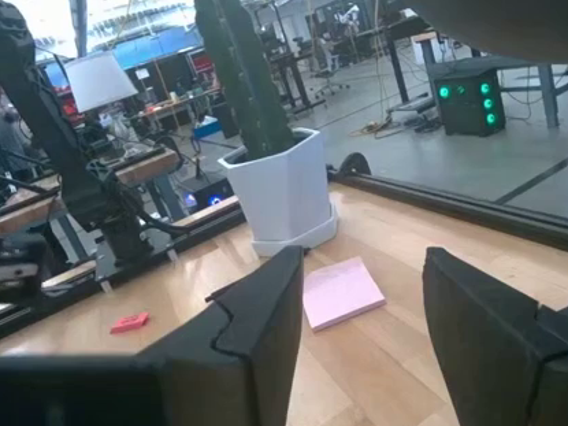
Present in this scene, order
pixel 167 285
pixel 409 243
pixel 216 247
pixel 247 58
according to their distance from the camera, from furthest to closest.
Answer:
pixel 216 247
pixel 167 285
pixel 247 58
pixel 409 243

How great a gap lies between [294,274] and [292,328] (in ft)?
0.035

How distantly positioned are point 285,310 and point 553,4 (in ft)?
0.442

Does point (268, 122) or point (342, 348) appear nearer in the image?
point (342, 348)

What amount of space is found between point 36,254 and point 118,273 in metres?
0.315

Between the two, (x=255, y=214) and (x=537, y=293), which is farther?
(x=255, y=214)

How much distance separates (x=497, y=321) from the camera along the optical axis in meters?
0.067

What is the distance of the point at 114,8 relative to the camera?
14.592 ft

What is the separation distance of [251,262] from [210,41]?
0.286 meters

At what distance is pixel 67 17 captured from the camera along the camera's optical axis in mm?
4435

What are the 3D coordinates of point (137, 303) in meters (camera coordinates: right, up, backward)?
(-0.194, -0.121, -0.620)

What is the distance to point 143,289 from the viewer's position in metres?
0.653

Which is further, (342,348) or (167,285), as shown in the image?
(167,285)

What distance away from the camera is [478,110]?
10.985 ft

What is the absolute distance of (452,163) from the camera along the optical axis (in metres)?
3.081

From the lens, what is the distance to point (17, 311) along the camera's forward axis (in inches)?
27.22

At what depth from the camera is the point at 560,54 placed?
0.156m

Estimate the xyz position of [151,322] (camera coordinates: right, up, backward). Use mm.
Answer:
(-157, -131, -554)

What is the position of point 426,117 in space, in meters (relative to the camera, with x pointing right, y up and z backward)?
(1.392, 0.935, -4.222)

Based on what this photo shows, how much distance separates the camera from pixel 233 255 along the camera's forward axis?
2.146 ft

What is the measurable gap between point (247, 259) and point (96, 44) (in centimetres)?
460.8

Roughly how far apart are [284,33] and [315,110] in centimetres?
85.6

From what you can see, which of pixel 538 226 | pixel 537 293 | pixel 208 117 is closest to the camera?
pixel 537 293
